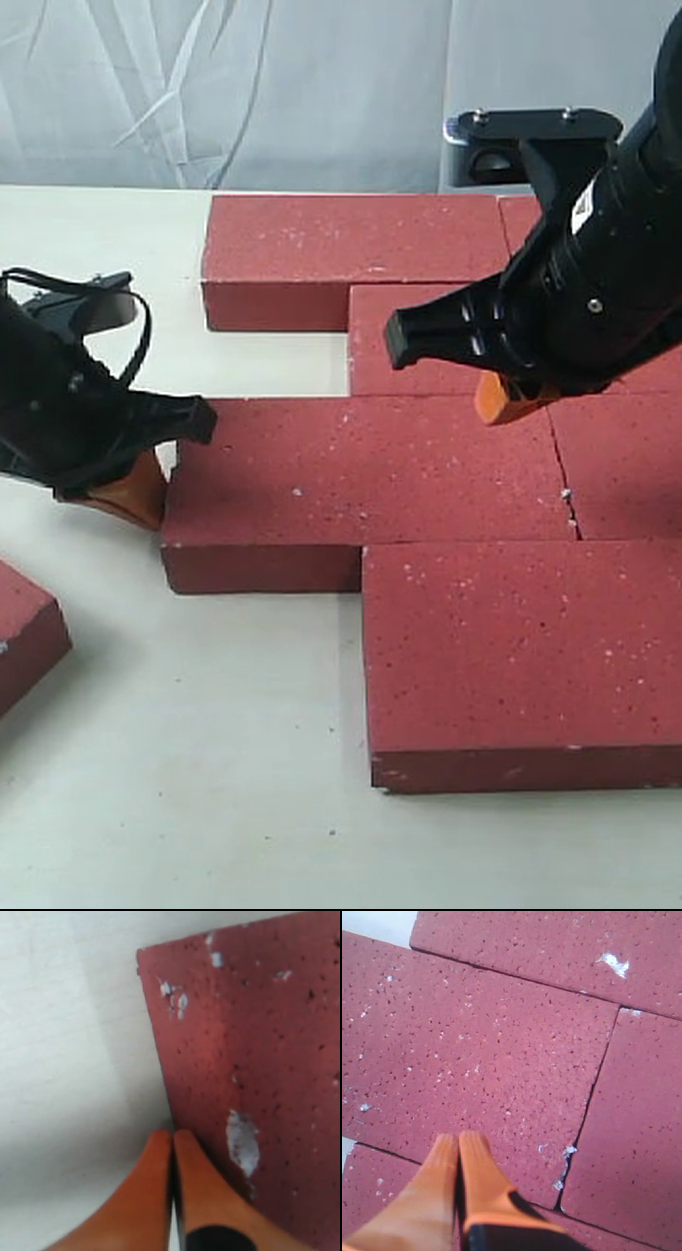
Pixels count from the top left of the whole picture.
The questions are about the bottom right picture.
What is the separation between the fingertips and the brick located at <448, 1046>? Tell me briefly.
About 0.096m straight-line.
